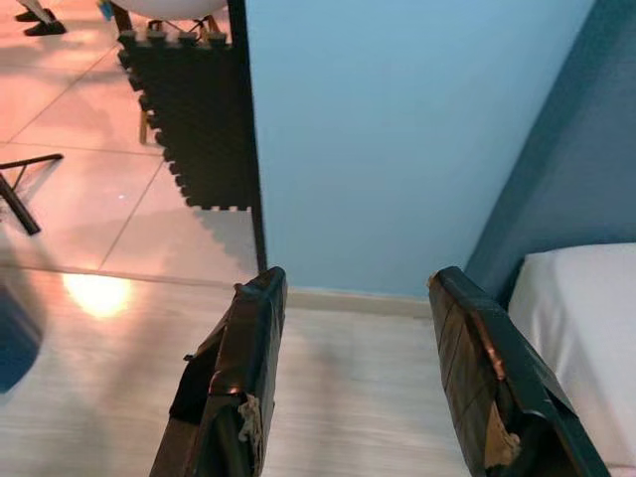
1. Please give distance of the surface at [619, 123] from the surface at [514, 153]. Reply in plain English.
Straight-line distance, the surface at [619, 123] to the surface at [514, 153]: 6.3 inches.
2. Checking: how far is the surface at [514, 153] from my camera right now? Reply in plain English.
The distance from the camera to the surface at [514, 153] is 23.8 inches.
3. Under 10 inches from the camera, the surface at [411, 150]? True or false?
false
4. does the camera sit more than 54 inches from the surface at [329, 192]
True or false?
false
